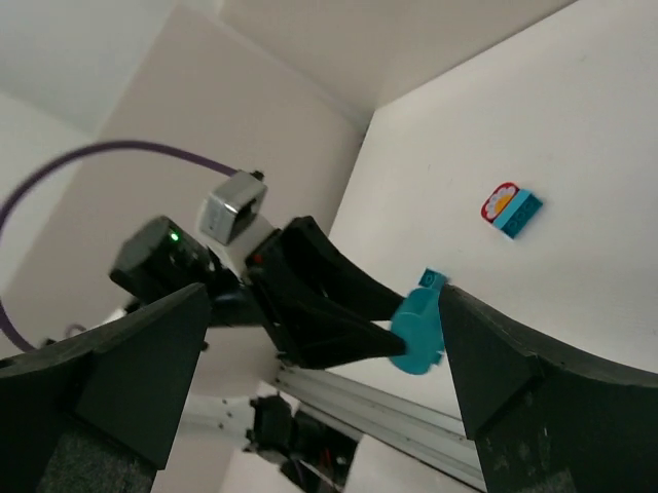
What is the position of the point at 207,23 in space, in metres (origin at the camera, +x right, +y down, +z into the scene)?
(-0.317, -0.534, 0.967)

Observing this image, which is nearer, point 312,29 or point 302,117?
point 312,29

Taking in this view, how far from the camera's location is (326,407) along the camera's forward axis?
28.82 inches

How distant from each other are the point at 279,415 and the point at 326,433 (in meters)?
0.11

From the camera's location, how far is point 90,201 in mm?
810

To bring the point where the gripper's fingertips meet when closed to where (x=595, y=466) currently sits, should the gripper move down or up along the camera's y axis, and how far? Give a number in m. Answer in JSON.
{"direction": "down", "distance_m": 0.016}

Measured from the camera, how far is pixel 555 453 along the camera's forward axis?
0.233 ft

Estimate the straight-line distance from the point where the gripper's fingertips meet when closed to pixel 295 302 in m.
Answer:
0.14

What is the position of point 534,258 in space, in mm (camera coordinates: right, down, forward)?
(255, 19, 522)

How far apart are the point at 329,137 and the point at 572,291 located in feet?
2.62

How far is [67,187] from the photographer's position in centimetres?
79.2

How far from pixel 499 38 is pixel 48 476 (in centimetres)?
91.5

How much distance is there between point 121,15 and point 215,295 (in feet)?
3.82

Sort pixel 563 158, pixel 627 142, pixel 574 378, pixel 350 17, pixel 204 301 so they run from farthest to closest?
1. pixel 350 17
2. pixel 563 158
3. pixel 627 142
4. pixel 204 301
5. pixel 574 378

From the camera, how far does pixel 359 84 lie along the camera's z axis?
3.423 feet

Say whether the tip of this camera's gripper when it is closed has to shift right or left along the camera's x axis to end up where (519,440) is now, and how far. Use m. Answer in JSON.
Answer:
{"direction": "right", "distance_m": 0.044}

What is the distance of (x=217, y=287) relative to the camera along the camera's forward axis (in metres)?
0.34

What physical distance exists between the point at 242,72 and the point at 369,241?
543mm

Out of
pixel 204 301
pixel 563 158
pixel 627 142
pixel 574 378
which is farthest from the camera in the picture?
pixel 563 158

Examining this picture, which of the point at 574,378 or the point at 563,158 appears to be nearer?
the point at 574,378

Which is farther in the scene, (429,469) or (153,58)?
(153,58)

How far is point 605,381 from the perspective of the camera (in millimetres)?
63

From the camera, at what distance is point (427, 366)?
284 mm

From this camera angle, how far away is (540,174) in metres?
0.57

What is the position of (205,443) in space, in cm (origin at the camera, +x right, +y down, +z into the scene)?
(-29.2, 43.9, 87.9)

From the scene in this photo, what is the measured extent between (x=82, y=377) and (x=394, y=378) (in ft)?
1.95

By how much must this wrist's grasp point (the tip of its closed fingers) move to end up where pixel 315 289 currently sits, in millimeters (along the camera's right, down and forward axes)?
(-13, 18, 179)
